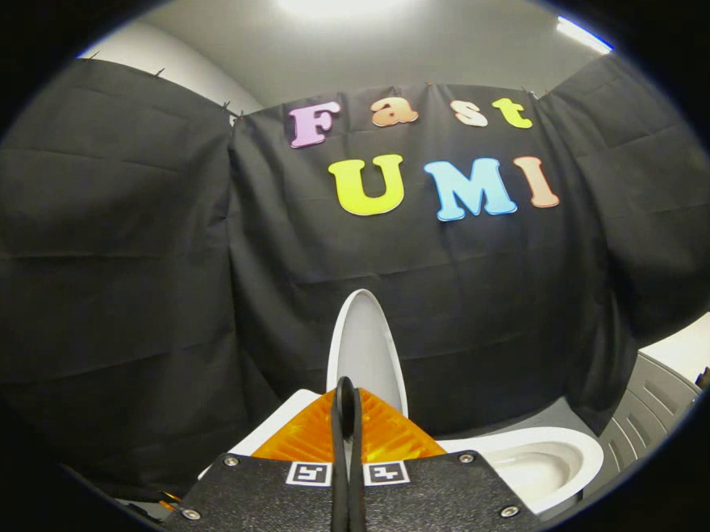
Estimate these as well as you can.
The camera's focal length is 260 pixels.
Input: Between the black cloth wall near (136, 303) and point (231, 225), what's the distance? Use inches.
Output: Around 25.1 inches.
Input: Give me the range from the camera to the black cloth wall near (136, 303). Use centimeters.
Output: Around 64.8 centimeters.
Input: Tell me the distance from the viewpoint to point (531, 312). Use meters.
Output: Around 0.984 meters.
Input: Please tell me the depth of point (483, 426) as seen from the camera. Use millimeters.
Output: Around 996 millimeters.
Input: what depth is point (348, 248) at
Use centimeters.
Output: Around 109.3 centimeters.
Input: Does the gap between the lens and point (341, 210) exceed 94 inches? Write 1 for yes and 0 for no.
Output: 0
